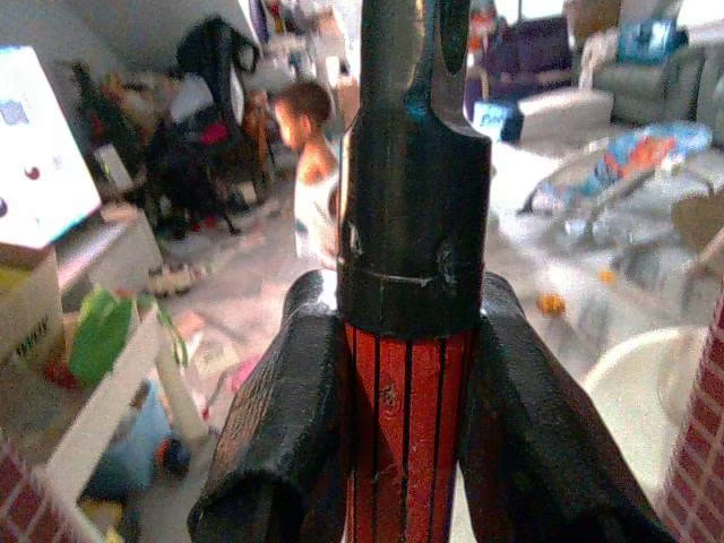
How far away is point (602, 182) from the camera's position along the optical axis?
149.6cm

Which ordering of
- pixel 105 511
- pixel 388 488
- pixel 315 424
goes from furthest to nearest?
pixel 105 511
pixel 388 488
pixel 315 424

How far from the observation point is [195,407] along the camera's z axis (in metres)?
1.008

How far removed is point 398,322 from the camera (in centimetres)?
6.9

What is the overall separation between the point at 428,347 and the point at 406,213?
0.066ft

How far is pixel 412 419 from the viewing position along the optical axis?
2.93 inches

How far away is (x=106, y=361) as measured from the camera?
857mm

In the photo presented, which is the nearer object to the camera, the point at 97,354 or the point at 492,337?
the point at 492,337

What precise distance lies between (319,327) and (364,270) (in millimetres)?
11

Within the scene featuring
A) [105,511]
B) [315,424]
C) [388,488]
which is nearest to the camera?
[315,424]

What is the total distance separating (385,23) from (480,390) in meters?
0.053

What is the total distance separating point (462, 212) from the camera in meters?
0.065

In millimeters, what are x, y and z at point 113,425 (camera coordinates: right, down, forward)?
(-420, 260, 762)

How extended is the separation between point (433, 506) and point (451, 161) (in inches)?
2.29

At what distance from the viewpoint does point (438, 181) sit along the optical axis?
0.063 m

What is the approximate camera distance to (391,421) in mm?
75

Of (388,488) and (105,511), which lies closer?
(388,488)

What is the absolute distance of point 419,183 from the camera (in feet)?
0.211

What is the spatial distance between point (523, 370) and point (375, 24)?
0.172ft

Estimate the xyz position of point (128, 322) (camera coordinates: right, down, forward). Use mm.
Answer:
(-452, 100, 872)

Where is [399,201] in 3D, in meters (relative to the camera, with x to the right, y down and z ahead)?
(0.005, -0.010, 0.066)

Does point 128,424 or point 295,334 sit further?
point 128,424

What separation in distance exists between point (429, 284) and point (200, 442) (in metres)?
1.107
